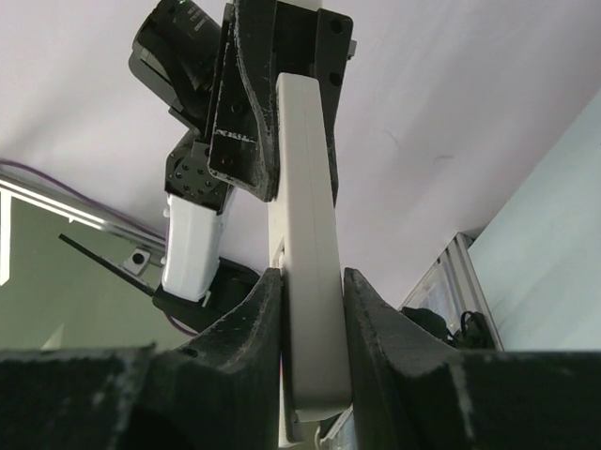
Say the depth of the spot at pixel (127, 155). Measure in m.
0.801 metres, roughly.
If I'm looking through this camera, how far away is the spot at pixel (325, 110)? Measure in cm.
20.9 centimetres or so.
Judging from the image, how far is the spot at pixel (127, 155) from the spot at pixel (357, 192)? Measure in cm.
45.4 centimetres
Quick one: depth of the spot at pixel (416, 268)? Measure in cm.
It's 86.0 centimetres away.
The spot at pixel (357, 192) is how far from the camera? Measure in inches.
30.8 inches from the camera.
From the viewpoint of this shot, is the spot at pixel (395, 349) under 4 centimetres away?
no
